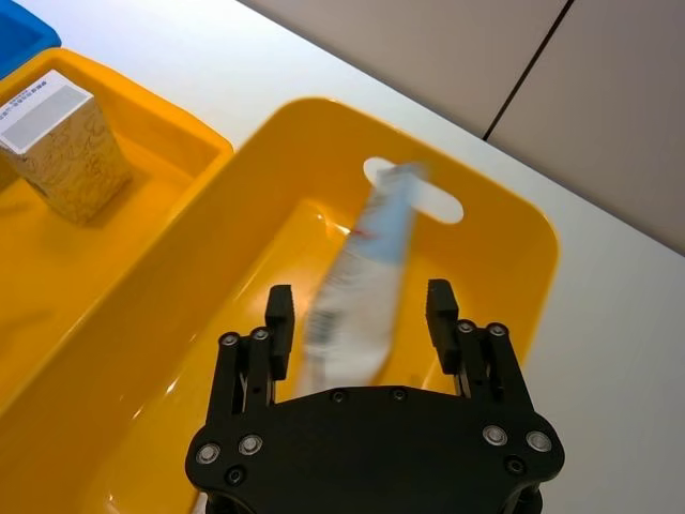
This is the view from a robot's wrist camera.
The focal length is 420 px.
### Tell me the distance from the viewpoint to the point at (507,342). [centimeters] Leave out the unit.
14.9

### How far away from the viewer does the point at (54,49) sit (centimeters)? Leave out the unit.
32.3

### What distance is the point at (409,293) from the camera at (centimeters)? Leave out the unit.
34.6

### What distance separates the point at (502,194) from the camera (centimeters)? Leave out the unit.
26.0

### What's the z-distance of the point at (104,407) from the camera (centimeters)? Leave out the unit.
25.1

### Now find how far the point at (131,131) is from the point at (54,49). [centimeters] Leave out the unit.
7.7

### What's the camera's distance to the point at (523,183) (centimeters)? Leave out the unit.
40.4

### Is the point at (131,131) less than 20 cm away from where the picture was taken? Reply YES or NO.
NO

